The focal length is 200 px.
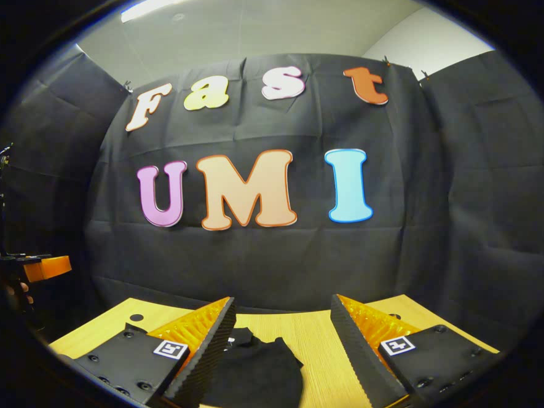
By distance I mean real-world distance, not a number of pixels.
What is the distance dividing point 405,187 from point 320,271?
19.02 inches

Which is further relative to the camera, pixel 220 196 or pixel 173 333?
pixel 220 196

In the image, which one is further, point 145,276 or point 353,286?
point 145,276

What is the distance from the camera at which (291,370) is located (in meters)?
0.29

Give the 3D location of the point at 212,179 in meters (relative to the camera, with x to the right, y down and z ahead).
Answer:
(-0.222, -0.111, 0.743)

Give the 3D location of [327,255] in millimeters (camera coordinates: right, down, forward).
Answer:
(199, 202, 674)

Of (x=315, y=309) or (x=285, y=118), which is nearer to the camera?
(x=315, y=309)

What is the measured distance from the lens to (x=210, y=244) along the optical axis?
2.404 ft

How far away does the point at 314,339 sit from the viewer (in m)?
0.43

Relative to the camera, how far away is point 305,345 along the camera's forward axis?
0.40 m

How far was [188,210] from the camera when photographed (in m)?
0.75

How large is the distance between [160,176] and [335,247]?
0.78 meters

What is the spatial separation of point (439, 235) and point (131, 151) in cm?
147.9

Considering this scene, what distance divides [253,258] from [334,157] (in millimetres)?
511

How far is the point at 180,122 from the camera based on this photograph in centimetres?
79.4

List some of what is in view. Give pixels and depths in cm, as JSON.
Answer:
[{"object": "garment", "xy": [257, 372], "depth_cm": 28.3}]

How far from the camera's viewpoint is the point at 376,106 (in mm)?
701

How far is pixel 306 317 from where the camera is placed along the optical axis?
1.834ft
